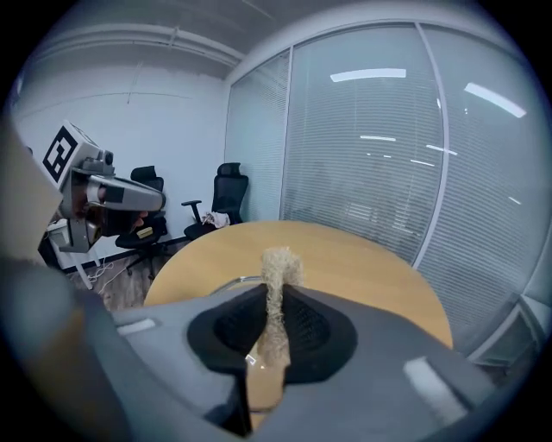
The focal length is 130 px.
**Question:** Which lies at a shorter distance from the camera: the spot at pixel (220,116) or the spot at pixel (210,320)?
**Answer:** spot at pixel (210,320)

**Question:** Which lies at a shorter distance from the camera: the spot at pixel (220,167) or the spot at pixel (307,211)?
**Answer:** spot at pixel (307,211)

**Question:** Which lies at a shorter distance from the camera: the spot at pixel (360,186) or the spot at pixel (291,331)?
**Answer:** spot at pixel (291,331)

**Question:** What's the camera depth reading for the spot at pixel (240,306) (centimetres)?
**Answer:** 7.1

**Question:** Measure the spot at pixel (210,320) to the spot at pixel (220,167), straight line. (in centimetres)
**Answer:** 173.5

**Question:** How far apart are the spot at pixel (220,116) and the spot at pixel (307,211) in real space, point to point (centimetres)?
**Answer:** 187.5

